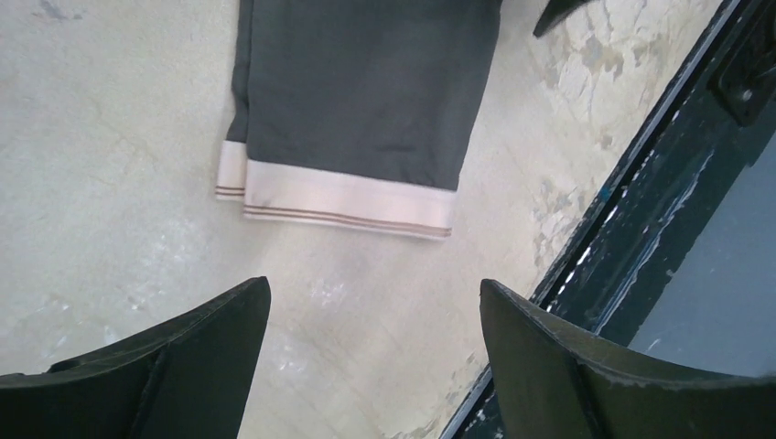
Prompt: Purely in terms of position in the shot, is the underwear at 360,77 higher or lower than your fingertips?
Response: higher

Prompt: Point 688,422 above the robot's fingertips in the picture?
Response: no

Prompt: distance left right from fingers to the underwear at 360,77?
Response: left: 1.4 cm

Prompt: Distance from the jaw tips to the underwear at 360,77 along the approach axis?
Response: approximately 16.2 cm

